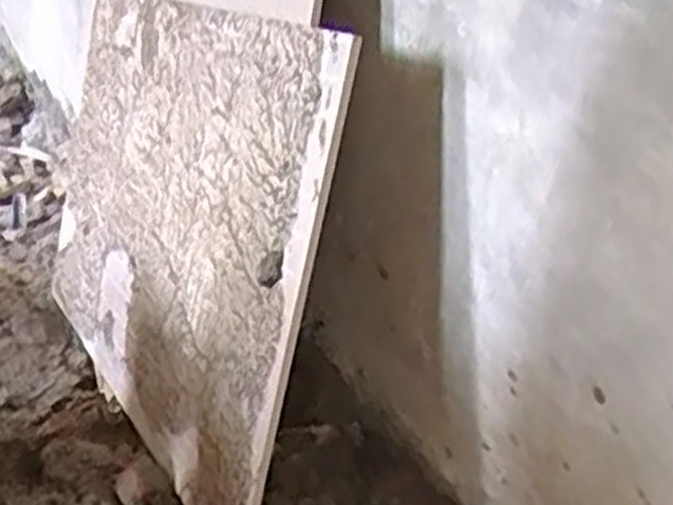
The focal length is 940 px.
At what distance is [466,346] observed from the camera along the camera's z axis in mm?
629

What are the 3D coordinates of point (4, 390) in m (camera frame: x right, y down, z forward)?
(-0.330, 0.137, 0.928)

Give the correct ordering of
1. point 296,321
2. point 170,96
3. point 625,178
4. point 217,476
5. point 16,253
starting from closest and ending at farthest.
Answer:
point 625,178, point 296,321, point 217,476, point 170,96, point 16,253

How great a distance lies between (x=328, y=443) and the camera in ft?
2.547

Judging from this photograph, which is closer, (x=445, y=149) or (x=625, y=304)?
(x=625, y=304)

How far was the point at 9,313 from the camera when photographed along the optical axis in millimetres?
1141

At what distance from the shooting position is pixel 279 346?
1.977 feet

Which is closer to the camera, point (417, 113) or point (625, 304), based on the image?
point (625, 304)

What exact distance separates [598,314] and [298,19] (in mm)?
276

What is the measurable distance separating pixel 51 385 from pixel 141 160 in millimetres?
253

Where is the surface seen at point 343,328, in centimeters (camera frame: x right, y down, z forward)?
(0.6, 6.4, 78.9)

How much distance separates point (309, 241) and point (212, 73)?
0.725 feet

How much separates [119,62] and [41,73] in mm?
935

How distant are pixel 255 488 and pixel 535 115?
0.302m

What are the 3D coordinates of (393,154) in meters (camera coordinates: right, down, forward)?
(0.040, -0.069, 0.663)

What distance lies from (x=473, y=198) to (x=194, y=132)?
272mm

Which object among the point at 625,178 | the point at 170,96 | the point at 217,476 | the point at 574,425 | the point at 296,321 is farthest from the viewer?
the point at 170,96

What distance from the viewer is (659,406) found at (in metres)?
0.467

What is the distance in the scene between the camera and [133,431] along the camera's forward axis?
0.829 metres

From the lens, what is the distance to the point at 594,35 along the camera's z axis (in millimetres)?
471

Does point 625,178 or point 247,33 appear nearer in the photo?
point 625,178

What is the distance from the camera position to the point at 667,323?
0.447 meters

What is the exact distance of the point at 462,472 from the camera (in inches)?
26.20
